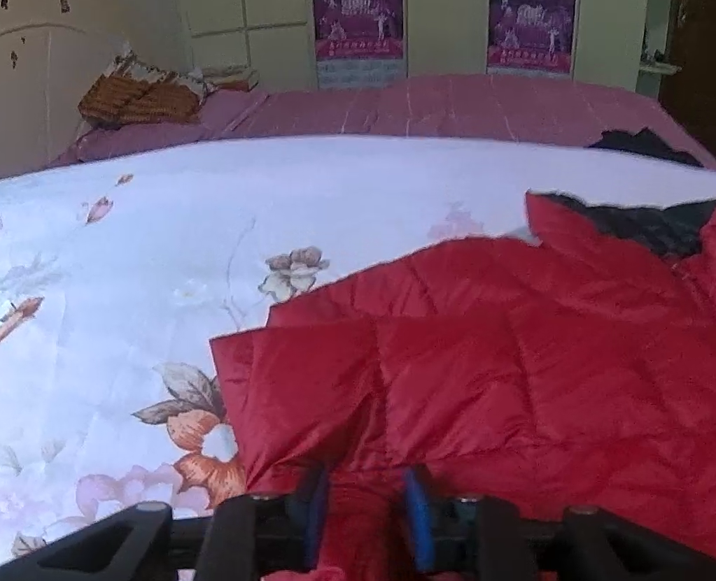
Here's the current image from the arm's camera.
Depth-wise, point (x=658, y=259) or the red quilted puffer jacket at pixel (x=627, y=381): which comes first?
the red quilted puffer jacket at pixel (x=627, y=381)
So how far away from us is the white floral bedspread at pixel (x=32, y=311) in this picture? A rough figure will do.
11 inches
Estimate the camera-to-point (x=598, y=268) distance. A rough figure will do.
9 inches
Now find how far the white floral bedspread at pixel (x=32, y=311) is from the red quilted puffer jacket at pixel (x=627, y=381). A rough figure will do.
13 inches
